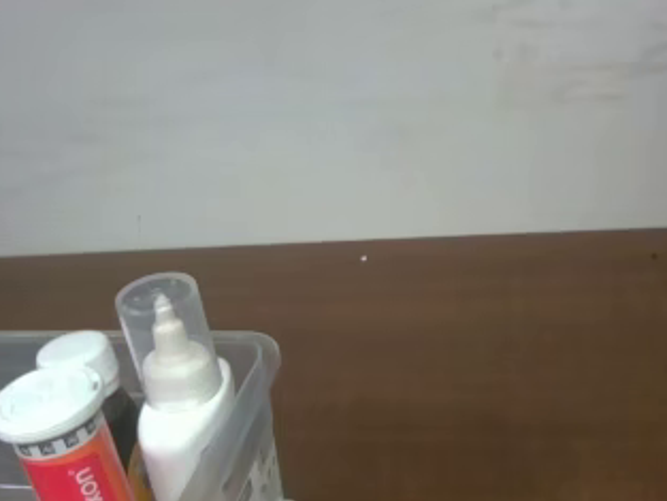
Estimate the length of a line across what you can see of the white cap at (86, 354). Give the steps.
Real size ≈ 2.9 cm
Edges: (49, 343), (118, 365)
Size in the image = √((118 - 49)² + (365 - 343)²) = 72 px
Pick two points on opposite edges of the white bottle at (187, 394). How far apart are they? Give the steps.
Real size ≈ 3.4 cm
Edges: (146, 398), (233, 391)
Size in the image = √((233 - 146)² + (398 - 391)²) = 87 px
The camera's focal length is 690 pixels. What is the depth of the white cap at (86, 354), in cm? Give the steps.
Distance = focal length · real size / size in the image = 690 · 2.9 / 72 = 27.8 cm
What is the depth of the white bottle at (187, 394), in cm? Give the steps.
Distance = focal length · real size / size in the image = 690 · 3.4 / 87 = 27.0 cm
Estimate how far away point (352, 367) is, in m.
0.452
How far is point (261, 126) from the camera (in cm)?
62.8
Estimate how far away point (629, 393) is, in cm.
39.2
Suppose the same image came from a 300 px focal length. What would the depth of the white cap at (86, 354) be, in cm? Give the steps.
Distance = focal length · real size / size in the image = 300 · 2.9 / 72 = 12.1 cm
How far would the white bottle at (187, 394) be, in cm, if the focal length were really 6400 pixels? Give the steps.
Distance = focal length · real size / size in the image = 6400 · 3.4 / 87 = 250.1 cm
